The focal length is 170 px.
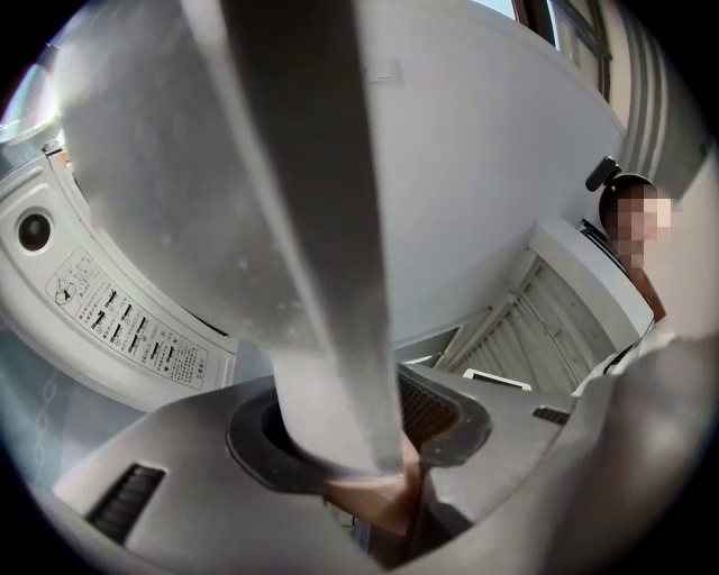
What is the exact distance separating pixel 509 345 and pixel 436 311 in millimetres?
1345

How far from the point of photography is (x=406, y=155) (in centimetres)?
52.2

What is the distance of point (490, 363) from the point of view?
2096 mm

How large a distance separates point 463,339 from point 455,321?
1007 mm

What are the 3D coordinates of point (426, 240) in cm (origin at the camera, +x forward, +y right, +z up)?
(83.4, 35.0, 23.4)

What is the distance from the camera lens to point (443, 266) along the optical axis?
3.296 feet

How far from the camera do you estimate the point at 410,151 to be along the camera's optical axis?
20.10 inches

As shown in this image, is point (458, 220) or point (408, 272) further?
point (408, 272)

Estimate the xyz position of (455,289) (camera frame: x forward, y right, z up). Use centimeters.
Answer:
(123.0, 75.7, -2.8)

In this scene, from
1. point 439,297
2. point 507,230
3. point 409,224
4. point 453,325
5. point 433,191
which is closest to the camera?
point 433,191

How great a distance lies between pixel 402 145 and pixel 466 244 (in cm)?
69.2

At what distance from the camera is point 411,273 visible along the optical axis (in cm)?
98.7

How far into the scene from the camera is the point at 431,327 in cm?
164.2

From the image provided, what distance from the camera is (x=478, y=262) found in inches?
41.38

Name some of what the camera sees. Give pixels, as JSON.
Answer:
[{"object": "white stove", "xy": [107, 309]}]

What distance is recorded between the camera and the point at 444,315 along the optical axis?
59.24 inches

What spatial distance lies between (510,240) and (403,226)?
91.1 cm

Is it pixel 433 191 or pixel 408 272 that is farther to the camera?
pixel 408 272
